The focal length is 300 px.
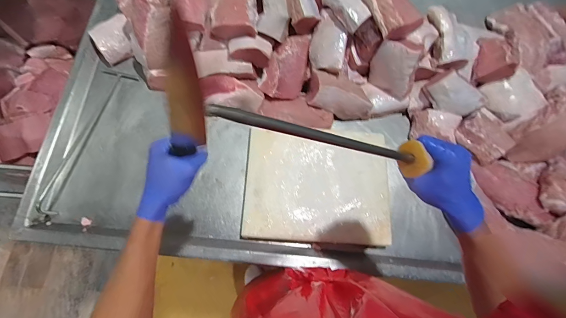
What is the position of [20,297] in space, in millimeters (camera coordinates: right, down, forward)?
(-1170, 617, 1353)

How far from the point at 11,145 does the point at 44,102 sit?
190 millimetres

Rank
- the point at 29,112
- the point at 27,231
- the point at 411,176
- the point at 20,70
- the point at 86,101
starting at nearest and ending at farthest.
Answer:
the point at 411,176, the point at 27,231, the point at 86,101, the point at 29,112, the point at 20,70

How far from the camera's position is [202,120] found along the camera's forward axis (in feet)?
2.61

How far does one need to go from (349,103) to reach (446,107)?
0.25m

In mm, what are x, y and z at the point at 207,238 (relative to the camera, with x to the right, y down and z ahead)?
(-180, 188, 721)

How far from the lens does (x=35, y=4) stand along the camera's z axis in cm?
130.8

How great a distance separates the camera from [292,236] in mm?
717

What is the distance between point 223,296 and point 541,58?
139.6cm

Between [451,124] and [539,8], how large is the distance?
0.47 meters

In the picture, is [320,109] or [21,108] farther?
[21,108]

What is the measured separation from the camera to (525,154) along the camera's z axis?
0.76 metres

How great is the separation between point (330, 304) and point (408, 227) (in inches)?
16.18

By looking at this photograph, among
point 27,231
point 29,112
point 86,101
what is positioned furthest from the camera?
point 29,112

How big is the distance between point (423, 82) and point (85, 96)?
90.4 cm

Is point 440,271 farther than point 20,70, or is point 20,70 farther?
point 20,70

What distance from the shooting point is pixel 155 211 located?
0.44 metres

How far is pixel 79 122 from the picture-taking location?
2.523ft

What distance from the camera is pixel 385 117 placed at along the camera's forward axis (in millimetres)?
852

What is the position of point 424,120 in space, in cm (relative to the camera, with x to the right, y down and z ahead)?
(37.9, -10.2, 81.0)

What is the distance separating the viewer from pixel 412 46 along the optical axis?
0.73 metres

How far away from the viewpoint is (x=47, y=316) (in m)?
1.32

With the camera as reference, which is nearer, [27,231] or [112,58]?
[27,231]
